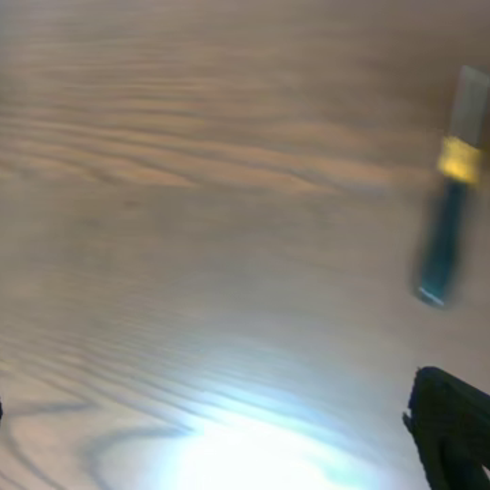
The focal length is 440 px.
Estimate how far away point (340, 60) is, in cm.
31.0
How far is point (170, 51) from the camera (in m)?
0.37
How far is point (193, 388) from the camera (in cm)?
31.8
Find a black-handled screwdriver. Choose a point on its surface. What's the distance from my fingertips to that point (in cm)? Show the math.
Where the fingertips would meet: pixel (199, 405), depth ≈ 9.5 cm
Black-handled screwdriver: pixel (459, 154), depth ≈ 26.8 cm
Ahead = object depth - fingertip depth = 26.8 - 9.5 = 17.3 cm
Right of the fingertips ≈ 15.9 cm
Down from the fingertips ≈ -8.9 cm
Total distance = √(ahead² + right² + down²) = √(17.3² + 15.9² + (-8.9)²) = 25.1 cm
